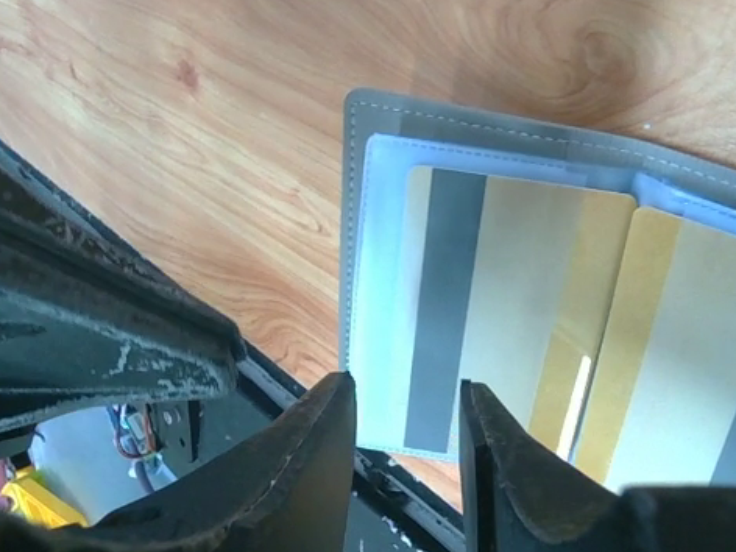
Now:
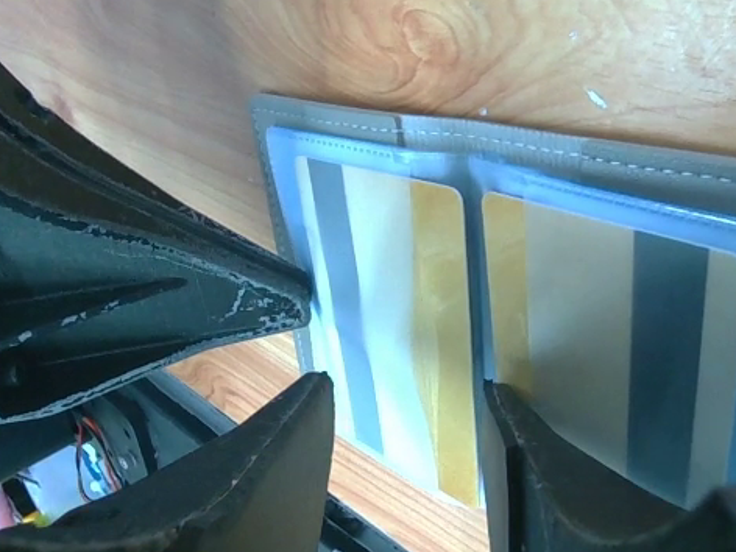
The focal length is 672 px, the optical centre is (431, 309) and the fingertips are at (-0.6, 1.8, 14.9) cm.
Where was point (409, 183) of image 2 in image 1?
[559, 186]
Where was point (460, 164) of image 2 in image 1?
[622, 177]
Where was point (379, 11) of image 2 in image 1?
[563, 29]
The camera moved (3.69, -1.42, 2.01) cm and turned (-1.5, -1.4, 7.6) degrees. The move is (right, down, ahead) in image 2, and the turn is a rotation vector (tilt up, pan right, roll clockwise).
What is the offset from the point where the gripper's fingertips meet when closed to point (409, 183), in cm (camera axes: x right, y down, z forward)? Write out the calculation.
In image 1: (559, 186)
Lens distortion: small
Without the rotation = (559, 186) rotated by (1.5, 1.4, -7.6) degrees = (558, 150)
Disparity in x = 558 - 409 = 149 px
Pixels from centre = 558 - 431 = 127 px
Depth = (focal length · move right - pixels from centre · move ahead) / disparity = (672 · 3.69 - 127 · 2.01) / 149 = (2479.68 - 255.27) / 149 = 2224.41 / 149 = 14.9 cm
Right of the camera = (x - centre x) · depth / focal length = (409 - 431) · 14.9 / 672 = -0.5 cm
Down from the camera = (y - centre y) · depth / focal length = (183 - 309) · 14.9 / 672 = -2.8 cm
From the fingertips = (right, down, depth) - fingertips = (-0.5, -2.8, 14.9) - (-0.6, 1.8, 14.9) = (0.1, -4.6, 0.0) cm
Is that point where the fingertips would close? no
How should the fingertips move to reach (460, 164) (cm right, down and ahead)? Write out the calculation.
In image 1: (622, 177)
Lens distortion: small
Without the rotation = (622, 177) rotated by (1.5, 1.4, -7.6) degrees = (620, 132)
Disparity in x = 620 - 460 = 160 px
Pixels from centre = 620 - 431 = 189 px
Depth = (focal length · move right - pixels from centre · move ahead) / disparity = (672 · 3.69 - 189 · 2.01) / 160 = (2479.68 - 379.89) / 160 = 2099.79 / 160 = 13.1 cm
Right of the camera = (x - centre x) · depth / focal length = (460 - 431) · 13.1 / 672 = 0.6 cm
Down from the camera = (y - centre y) · depth / focal length = (164 - 309) · 13.1 / 672 = -2.8 cm
From the fingertips = (right, down, depth) - fingertips = (0.6, -2.8, 13.1) - (-0.6, 1.8, 14.9) = (1.2, -4.6, -1.8) cm
Is that point where the fingertips would close? no
